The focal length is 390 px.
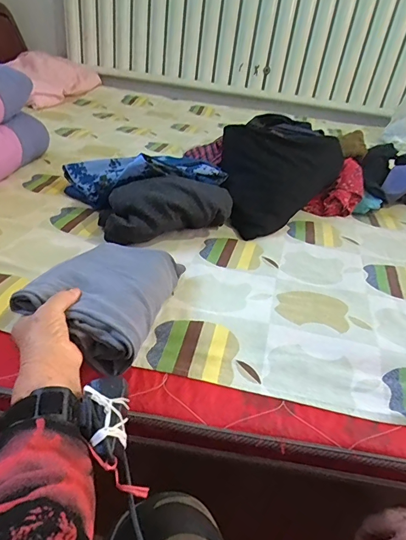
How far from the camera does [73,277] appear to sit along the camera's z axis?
487 millimetres

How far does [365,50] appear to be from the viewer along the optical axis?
2.23 meters

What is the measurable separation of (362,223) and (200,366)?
1.946 feet

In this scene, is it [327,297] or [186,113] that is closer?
[327,297]

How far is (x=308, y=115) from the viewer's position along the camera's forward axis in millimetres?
1680

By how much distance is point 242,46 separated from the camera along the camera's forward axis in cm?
193.2

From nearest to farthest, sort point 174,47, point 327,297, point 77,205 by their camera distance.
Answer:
point 327,297 → point 77,205 → point 174,47

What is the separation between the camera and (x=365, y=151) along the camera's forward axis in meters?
1.01

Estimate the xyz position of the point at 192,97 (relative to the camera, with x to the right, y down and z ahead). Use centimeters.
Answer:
(-5.5, -89.1, 198.2)

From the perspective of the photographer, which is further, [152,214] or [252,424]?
[152,214]

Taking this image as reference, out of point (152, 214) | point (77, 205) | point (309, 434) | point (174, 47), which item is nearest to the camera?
point (309, 434)

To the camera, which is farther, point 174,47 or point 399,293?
point 174,47

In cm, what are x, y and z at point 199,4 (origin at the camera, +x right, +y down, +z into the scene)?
(-1.7, -128.1, 185.6)

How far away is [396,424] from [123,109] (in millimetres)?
1549

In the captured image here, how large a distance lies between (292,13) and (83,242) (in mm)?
1789

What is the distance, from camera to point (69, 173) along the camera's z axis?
92.1cm

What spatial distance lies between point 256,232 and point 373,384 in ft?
1.40

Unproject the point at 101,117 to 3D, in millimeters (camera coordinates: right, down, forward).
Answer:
(-412, -618, 1559)

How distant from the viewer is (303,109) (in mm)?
1672

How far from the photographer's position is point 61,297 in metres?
0.44

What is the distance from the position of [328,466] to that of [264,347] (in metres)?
0.16

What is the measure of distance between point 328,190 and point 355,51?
1793 millimetres

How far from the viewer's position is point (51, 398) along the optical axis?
1.081ft
